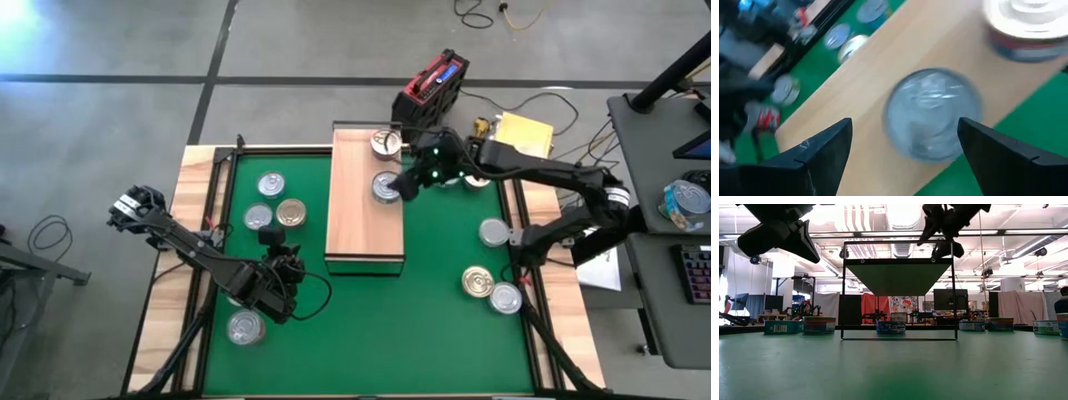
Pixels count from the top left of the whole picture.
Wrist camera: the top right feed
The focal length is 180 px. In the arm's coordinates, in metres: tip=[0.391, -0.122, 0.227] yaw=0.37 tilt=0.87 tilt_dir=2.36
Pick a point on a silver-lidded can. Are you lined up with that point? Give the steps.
Silver-lidded can: pixel (933, 114)
Going straight down, the gripper lands at: (929, 139)
Error right in the image ≈ 0.006 m
Error up in the image ≈ 0.021 m
Image right, in the arm's axes = (cos(yaw), sin(yaw)) = (cos(0.37), sin(0.37)) = (0.932, 0.362)
Image up, in the arm's axes = (-sin(yaw), cos(yaw)) = (-0.362, 0.932)
Move = error right × image right + error up × image up = 0.006 × (0.932, 0.362) + 0.021 × (-0.362, 0.932) = (-0.002, 0.022) m
Goal = tip + move = (0.391, -0.122) + (-0.002, 0.022) = (0.389, -0.100) m
Distance to move = √((-0.002)² + 0.022²) = 0.022 m
Lined up (within 0.02 m)? 0.022 ≥ 0.02, so no
